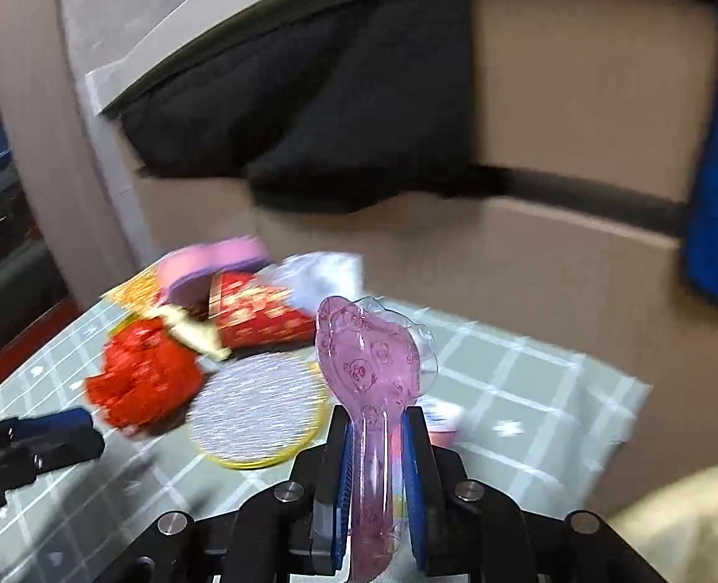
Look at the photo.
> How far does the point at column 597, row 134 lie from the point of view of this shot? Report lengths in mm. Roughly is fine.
183 millimeters.
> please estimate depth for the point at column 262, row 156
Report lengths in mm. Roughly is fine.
379 millimeters.
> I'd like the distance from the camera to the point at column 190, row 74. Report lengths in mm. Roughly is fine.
387 millimeters.
